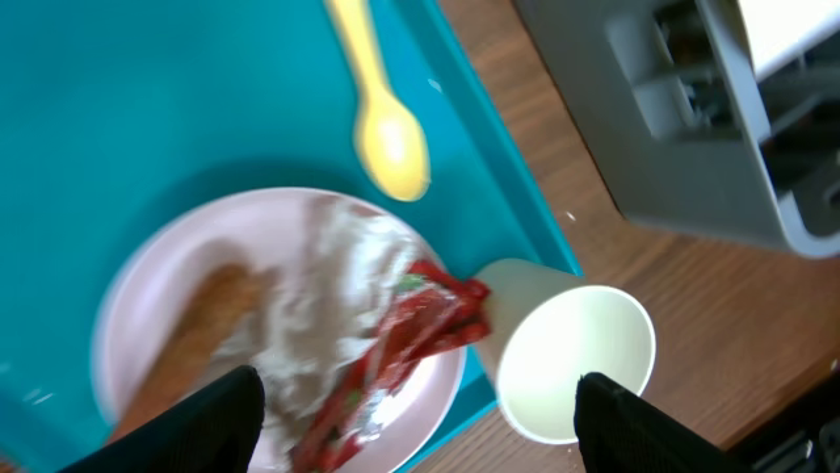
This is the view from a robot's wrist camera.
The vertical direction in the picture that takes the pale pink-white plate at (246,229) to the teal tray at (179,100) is up.
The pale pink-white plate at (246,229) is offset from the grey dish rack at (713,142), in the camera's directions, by 21 cm left, 4 cm down and 3 cm forward.
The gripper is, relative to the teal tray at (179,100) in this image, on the right.
